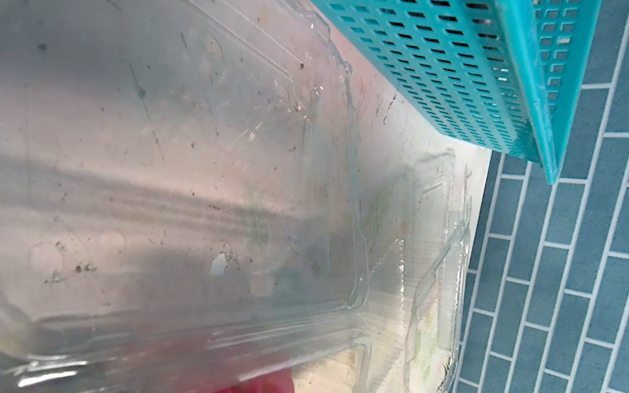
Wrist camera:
Input: Find the distance between point x=294, y=7 and the basket wall at x=419, y=23.
A: 1.6 inches B: 2.4 inches C: 1.1 inches D: 3.7 inches
Output: B
Input: Seen from the camera, which is farther off, point x=576, y=259 or the basket wall at x=419, y=23?
A: point x=576, y=259 B: the basket wall at x=419, y=23
Output: A
Input: So how far away from us is point x=508, y=372 in this picture?
A: 47.1 inches B: 24.9 inches C: 89.2 inches
Output: B
